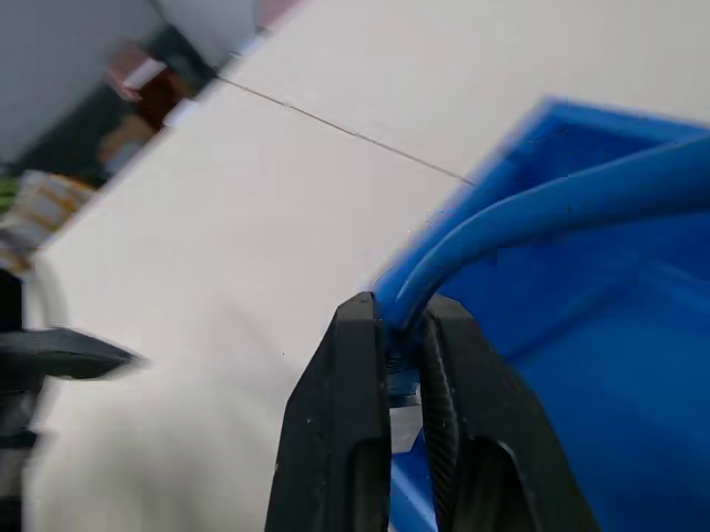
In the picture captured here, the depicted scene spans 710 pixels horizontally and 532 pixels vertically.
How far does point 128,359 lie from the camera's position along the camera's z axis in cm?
20.6

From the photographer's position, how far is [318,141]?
0.443 meters

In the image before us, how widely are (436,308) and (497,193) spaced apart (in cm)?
13.4

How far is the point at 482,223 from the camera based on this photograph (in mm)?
62

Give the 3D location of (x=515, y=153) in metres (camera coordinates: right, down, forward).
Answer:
(0.074, -0.051, 0.197)

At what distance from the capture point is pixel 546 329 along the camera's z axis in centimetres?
21.3

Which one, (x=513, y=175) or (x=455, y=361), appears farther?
(x=513, y=175)

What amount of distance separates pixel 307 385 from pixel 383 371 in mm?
12

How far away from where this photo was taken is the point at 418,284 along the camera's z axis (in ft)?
0.234

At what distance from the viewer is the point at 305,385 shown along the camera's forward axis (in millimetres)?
69

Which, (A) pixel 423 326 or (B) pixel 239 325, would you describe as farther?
(B) pixel 239 325

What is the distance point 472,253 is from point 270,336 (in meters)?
0.275

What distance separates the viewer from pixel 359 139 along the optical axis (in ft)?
1.339

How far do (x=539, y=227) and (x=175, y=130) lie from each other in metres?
0.719

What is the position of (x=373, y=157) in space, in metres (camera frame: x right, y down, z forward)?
(0.020, -0.095, 0.382)

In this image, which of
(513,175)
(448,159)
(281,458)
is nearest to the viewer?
(281,458)

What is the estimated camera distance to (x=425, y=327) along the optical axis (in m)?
0.080

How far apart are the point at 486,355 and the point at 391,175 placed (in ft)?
0.979

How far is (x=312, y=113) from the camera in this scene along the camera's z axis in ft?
1.578

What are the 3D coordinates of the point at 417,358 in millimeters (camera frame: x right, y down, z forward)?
(13, 18, 84)

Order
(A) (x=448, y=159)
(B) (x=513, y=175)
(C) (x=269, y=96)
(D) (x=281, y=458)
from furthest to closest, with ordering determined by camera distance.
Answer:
(C) (x=269, y=96)
(A) (x=448, y=159)
(B) (x=513, y=175)
(D) (x=281, y=458)

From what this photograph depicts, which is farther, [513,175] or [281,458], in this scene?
[513,175]
